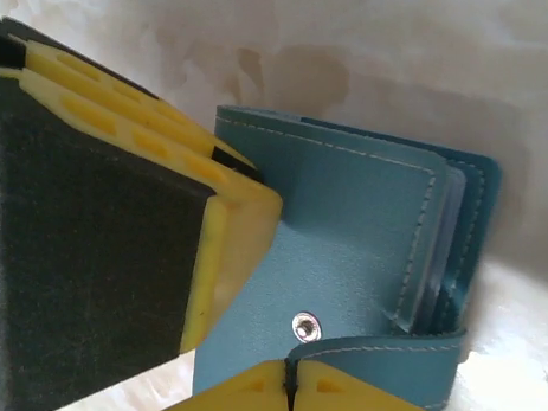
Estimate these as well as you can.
The distance from the camera to the surface at [90, 11] is 181 mm.
The camera is separated from the surface at [420, 132] by 120 mm.
The extra depth of the surface at [252, 58] over the surface at [416, 8] is 29 mm.
Behind the surface at [82, 336], at a greater camera distance, sits the surface at [301, 291], by 41 mm.
From the lens, the surface at [540, 174] is about 106 mm away.
